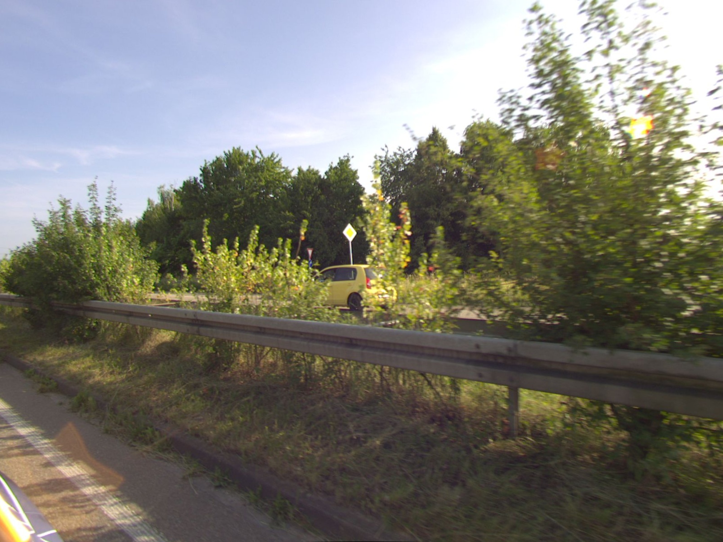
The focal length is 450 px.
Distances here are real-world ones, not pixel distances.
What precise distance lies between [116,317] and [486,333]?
5.86 meters

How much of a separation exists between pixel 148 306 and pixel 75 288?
6.18 ft

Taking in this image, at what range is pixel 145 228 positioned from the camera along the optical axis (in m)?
52.2

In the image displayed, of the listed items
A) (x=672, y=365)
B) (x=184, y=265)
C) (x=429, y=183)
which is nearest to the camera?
(x=672, y=365)

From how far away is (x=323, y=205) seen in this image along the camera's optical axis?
3807 cm

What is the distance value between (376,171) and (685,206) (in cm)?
212

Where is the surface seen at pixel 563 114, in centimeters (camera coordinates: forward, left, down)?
(242, -109, -82)

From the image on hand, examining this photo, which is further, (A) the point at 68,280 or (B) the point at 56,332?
(B) the point at 56,332

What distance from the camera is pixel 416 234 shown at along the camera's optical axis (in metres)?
37.5

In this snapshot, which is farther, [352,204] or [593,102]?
[352,204]

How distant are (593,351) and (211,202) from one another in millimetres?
43672

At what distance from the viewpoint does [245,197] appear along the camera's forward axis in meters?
41.6

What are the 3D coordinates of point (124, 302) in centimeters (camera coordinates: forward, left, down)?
(821, 428, 56)

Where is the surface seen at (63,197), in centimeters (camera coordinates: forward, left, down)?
(918, 601, -145)

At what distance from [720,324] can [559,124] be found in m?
1.44

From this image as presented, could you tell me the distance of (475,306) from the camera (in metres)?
3.30

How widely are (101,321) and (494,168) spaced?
7.63 metres

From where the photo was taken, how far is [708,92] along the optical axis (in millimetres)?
2196

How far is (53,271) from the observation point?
799 cm

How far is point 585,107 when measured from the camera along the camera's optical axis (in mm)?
2340

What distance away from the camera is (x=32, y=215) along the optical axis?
33.4 feet

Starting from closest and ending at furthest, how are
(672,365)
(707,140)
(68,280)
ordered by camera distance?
(707,140)
(672,365)
(68,280)

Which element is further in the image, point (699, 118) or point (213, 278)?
point (213, 278)
